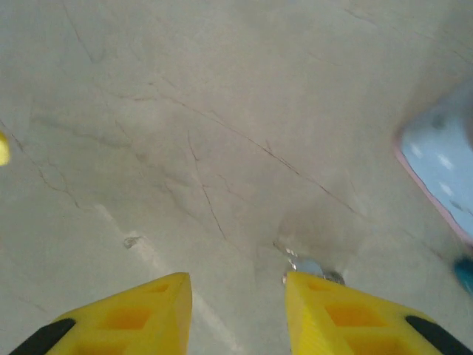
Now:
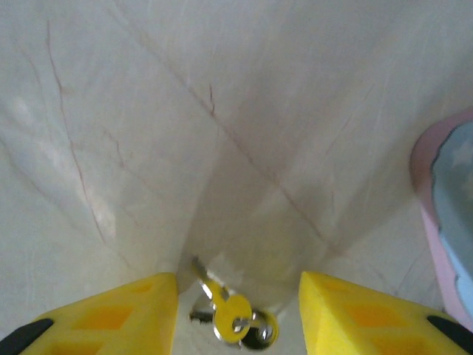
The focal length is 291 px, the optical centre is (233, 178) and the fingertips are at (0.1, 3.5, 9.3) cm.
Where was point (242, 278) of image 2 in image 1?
[308, 249]
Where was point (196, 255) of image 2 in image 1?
[276, 238]
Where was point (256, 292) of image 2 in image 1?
[321, 258]
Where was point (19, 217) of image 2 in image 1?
[179, 231]
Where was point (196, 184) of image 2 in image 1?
[270, 193]
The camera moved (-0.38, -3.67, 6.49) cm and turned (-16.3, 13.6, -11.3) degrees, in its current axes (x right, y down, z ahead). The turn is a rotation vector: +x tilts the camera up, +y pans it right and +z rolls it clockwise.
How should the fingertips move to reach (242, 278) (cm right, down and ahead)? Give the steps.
Same point in image 1: (308, 249)
Lens distortion: small
Without the rotation = (308, 249) rotated by (16.3, -13.6, 11.3) degrees = (230, 170)
Disparity in y = 170 − 278 = -108 px
Pixels from centre = 170 − 178 = -8 px
Depth = (focal length × move down − pixels from centre × move ahead) ÷ disparity = (291 × (-3.67) − (-8) × 6.49) ÷ (-108) = (-1067.97 − (-51.92)) ÷ (-108) = -1016.05 ÷ (-108) = 9.4 cm
Right of the camera = (x − centre x) × depth ÷ focal length = (242 − 233) × 9.4 ÷ 291 = 0.3 cm
Down from the camera = (y − centre y) × depth ÷ focal length = (278 − 178) × 9.4 ÷ 291 = 3.2 cm
From the fingertips = (right, down, depth) − fingertips = (0.3, 3.2, 9.4) − (0.1, 3.5, 9.3) = (0.2, -0.3, 0.1) cm
Between the fingers? yes
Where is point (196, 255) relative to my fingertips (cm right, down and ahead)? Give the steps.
Same point in image 1: (276, 238)
Lens distortion: small
Without the rotation = (276, 238) rotated by (16.3, -13.6, 11.3) degrees = (202, 155)
Disparity in y = 155 − 255 = -100 px
Pixels from centre = 155 − 178 = -23 px
Depth = (focal length × move down − pixels from centre × move ahead) ÷ disparity = (291 × (-3.67) − (-23) × 6.49) ÷ (-100) = (-1067.97 − (-149.27)) ÷ (-100) = -918.7 ÷ (-100) = 9.2 cm
Right of the camera = (x − centre x) × depth ÷ focal length = (196 − 233) × 9.2 ÷ 291 = -1.2 cm
Down from the camera = (y − centre y) × depth ÷ focal length = (255 − 178) × 9.2 ÷ 291 = 2.4 cm
From the fingertips = (right, down, depth) − fingertips = (-1.2, 2.4, 9.2) − (0.1, 3.5, 9.3) = (-1.3, -1.1, -0.1) cm
Between the fingers? maybe
